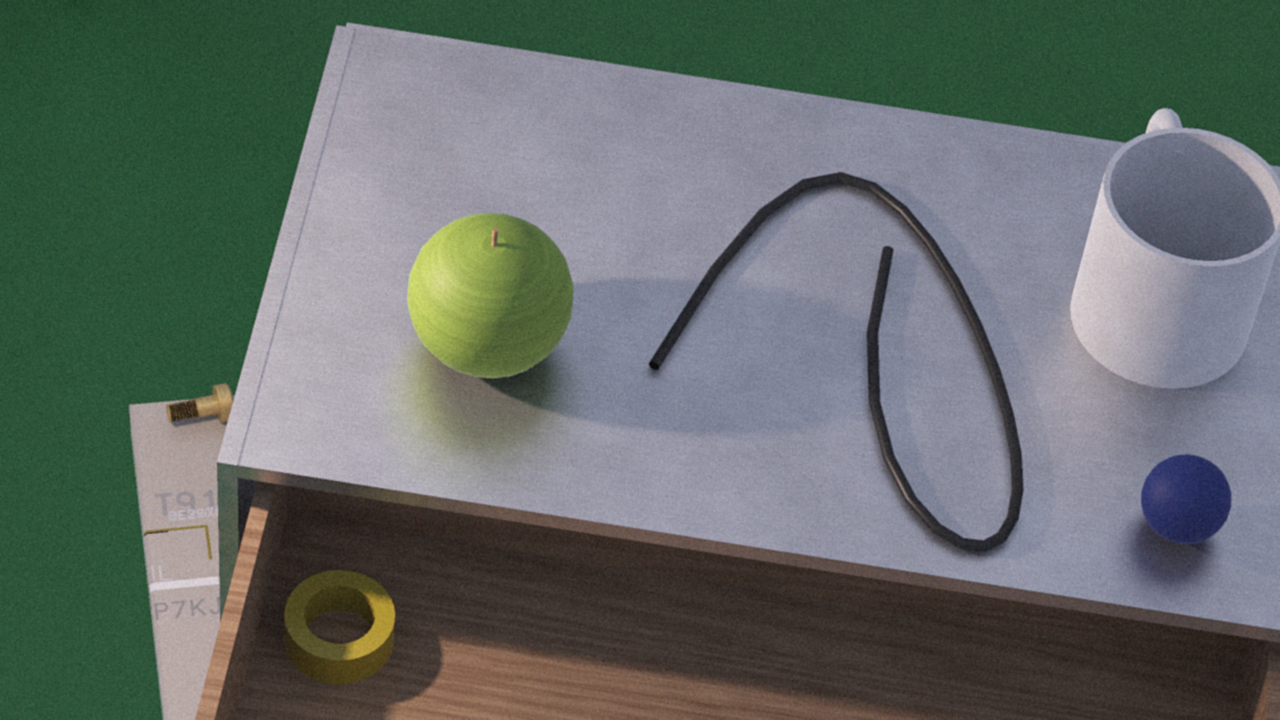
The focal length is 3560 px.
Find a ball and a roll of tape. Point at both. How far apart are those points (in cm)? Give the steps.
Ball: at (1186, 499), depth ≈ 155.6 cm
Roll of tape: at (343, 598), depth ≈ 161.9 cm
Offset across the image ≈ 37.7 cm
Depth offset = 161.9 - 155.6 = 6.3 cm
Total distance = √(offset across the image² + depth offset²) = √(37.7² + 6.3²) = 38.2 cm
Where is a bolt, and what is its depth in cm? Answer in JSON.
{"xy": [203, 406], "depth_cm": 212.2}
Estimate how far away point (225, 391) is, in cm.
212.2
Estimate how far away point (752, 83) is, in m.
3.422
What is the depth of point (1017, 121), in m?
3.417
